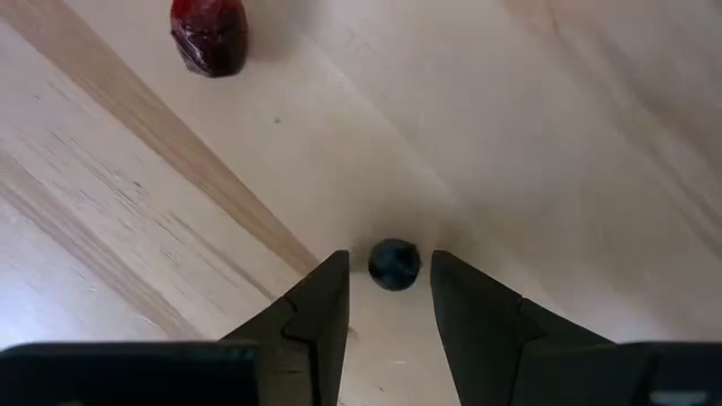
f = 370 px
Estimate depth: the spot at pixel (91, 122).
10.6 centimetres.
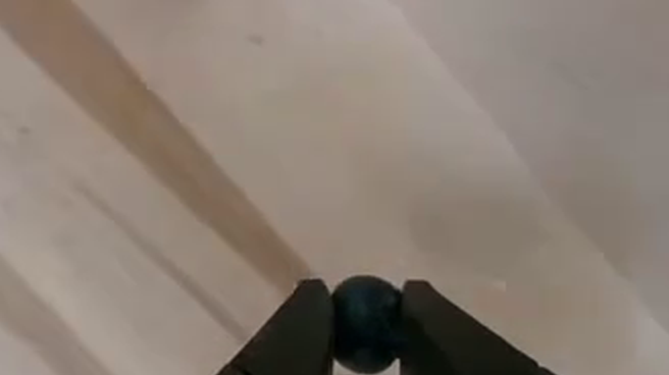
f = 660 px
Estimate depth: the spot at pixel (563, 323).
12.9 centimetres.
